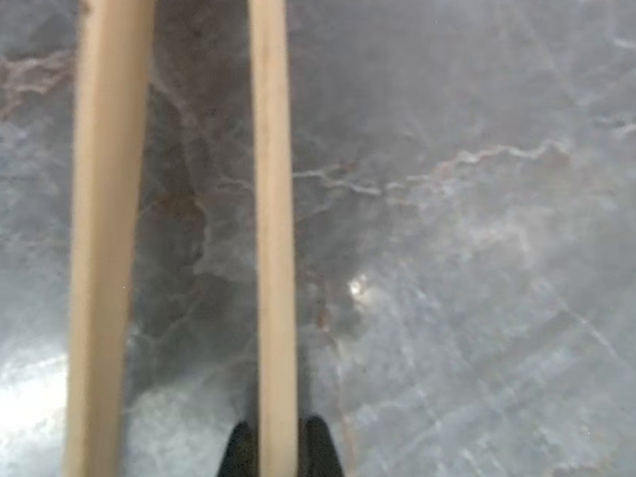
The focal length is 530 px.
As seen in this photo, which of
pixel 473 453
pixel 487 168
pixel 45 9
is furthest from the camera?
pixel 473 453

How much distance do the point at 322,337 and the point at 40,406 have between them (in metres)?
0.052

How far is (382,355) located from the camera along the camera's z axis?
10.5 cm

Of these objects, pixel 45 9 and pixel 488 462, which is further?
pixel 488 462

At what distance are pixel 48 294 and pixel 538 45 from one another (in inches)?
3.56

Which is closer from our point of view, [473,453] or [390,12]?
[390,12]

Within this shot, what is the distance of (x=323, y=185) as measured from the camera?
8.9 cm

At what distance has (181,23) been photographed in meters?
0.074

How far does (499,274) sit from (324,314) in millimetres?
33

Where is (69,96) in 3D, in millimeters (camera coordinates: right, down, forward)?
(-38, -20, 76)

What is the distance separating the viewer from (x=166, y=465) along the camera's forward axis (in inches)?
4.20

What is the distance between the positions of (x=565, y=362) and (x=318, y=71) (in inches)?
2.95

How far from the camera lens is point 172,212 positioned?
0.283 feet

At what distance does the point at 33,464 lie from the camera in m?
0.101

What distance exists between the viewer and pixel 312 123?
84mm

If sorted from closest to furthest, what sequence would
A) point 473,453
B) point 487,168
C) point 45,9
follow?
point 45,9 → point 487,168 → point 473,453

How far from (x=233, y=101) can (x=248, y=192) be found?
0.048 ft

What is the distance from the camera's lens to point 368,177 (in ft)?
0.296

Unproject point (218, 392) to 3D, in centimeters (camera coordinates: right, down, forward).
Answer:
(-1.9, 2.6, 10.2)

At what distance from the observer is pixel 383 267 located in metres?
0.098

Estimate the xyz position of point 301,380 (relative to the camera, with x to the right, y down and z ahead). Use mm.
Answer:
(-4, 24, 105)

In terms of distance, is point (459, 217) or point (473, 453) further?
point (473, 453)

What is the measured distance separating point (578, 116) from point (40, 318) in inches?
3.85
